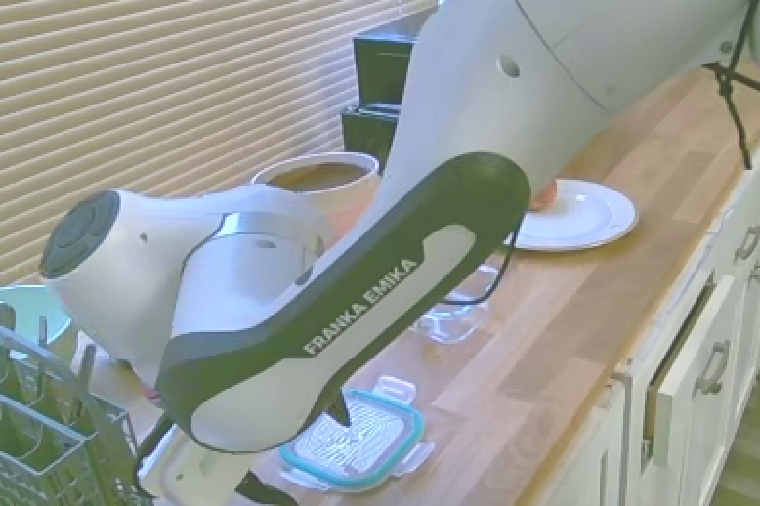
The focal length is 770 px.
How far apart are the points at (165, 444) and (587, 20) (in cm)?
44.2
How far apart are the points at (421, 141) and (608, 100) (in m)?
0.096
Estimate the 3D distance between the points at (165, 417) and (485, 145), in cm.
35.5
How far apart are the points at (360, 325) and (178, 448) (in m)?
0.252
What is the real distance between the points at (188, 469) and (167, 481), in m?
0.018
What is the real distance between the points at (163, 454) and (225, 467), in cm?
5.8
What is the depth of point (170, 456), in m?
0.578
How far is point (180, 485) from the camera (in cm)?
58.6
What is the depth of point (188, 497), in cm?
59.5
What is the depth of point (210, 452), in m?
0.607
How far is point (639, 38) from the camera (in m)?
0.362
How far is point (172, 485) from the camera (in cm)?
58.1
